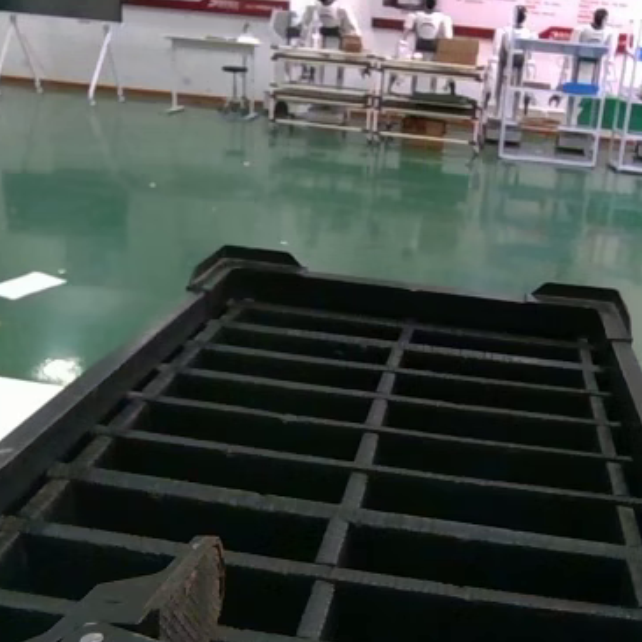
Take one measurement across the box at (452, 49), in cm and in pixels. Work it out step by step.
True span ~ 38.2 cm
Edge pixels: (436, 48), (478, 52)
Apparent span = sqrt((478 - 436)**2 + (52 - 48)**2) = 42 px
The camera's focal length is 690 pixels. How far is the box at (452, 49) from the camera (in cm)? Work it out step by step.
Distance = focal length * true span / apparent span = 690 * 38.2 / 42 = 627.6 cm
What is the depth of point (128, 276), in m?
2.806
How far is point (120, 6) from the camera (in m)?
6.347
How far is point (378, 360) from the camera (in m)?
0.505
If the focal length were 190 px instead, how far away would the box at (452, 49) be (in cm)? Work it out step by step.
Distance = focal length * true span / apparent span = 190 * 38.2 / 42 = 172.8 cm
